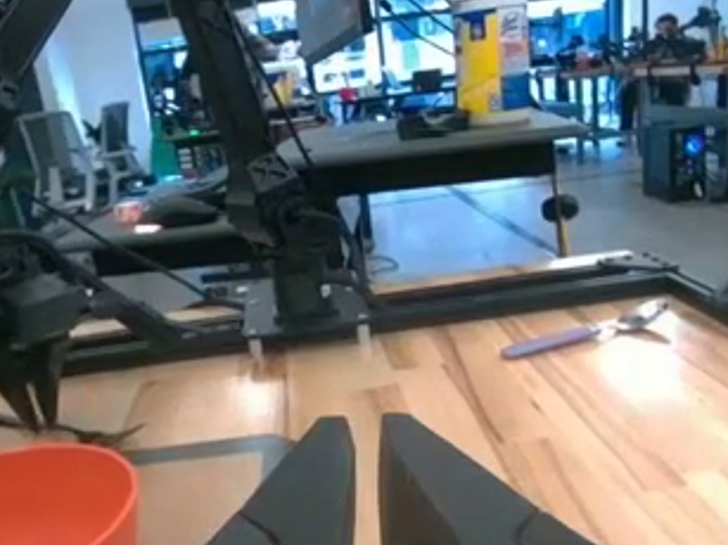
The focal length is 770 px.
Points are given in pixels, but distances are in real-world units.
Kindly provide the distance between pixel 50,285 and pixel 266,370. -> 8.4 inches
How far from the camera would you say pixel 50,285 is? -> 22.6 inches
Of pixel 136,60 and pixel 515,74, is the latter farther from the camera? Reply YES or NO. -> NO
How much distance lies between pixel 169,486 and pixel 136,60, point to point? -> 199.1 inches
